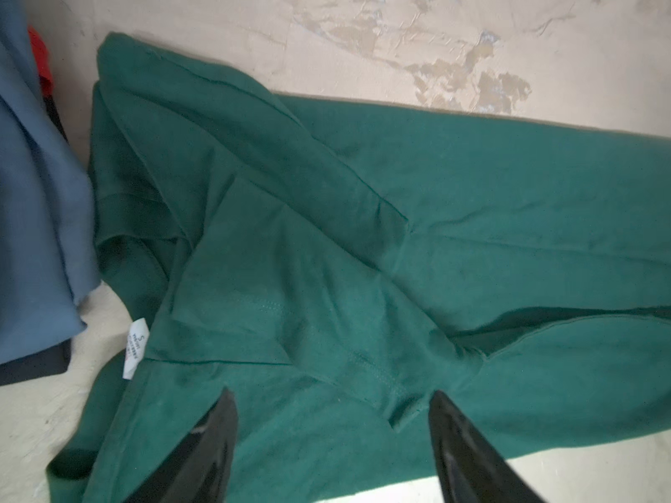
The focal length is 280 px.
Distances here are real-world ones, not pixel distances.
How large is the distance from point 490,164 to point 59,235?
315 millimetres

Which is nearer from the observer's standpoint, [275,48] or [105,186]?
[105,186]

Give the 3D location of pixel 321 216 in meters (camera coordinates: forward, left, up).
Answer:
(0.211, 0.011, 0.025)

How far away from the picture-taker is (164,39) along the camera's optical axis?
0.20 metres

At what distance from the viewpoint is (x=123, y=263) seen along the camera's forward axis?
0.18 m

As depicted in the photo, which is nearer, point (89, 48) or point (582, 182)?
point (89, 48)

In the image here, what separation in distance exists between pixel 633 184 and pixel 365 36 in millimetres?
310

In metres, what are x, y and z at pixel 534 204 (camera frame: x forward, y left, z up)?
(0.260, -0.184, 0.041)

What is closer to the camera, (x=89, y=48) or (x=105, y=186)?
(x=105, y=186)

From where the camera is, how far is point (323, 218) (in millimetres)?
212

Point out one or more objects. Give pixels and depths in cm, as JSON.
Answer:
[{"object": "grey-blue shirt", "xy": [24, 218], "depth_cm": 14.6}]

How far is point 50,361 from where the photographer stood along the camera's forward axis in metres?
0.16

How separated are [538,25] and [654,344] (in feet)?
1.06

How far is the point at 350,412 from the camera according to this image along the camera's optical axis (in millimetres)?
204

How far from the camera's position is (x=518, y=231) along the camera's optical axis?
254mm

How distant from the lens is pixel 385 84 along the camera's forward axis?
0.24 metres

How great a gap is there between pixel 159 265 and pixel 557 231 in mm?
337

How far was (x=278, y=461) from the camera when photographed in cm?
19.1
